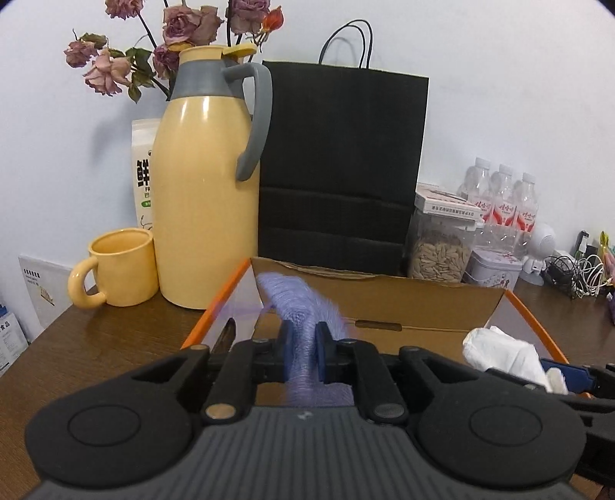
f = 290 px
Q: What's the camera's distance to the spot at pixel (219,474)?
(A) 39 millimetres
(B) 25 millimetres
A: A
Q: What's the camera's distance to the spot at pixel (422,184)?
(A) 482 millimetres
(B) 830 millimetres
A: A
Q: What's the camera's distance to the spot at pixel (232,255)?
(A) 580 millimetres
(B) 327 millimetres
(C) 184 millimetres
(D) 104 millimetres
A: B
Q: What's the camera's distance to the spot at pixel (210,92)?
(A) 261 millimetres
(B) 789 millimetres
(C) 377 millimetres
(D) 545 millimetres
A: A
Q: What's the camera's distance to the spot at pixel (479,335)?
(A) 43 millimetres
(B) 180 millimetres
(C) 21 millimetres
(D) 88 millimetres
A: B
Q: What's the camera's distance to the spot at pixel (61,308)?
(A) 1444 millimetres
(B) 729 millimetres
A: B
Q: So how far away from us is the spot at pixel (529,181) in this picture?
(A) 447 millimetres
(B) 910 millimetres
A: A
Q: Estimate the true distance between the spot at pixel (210,92) and the spot at pixel (529,181).
(A) 596 millimetres
(B) 417 millimetres
(C) 851 millimetres
A: A
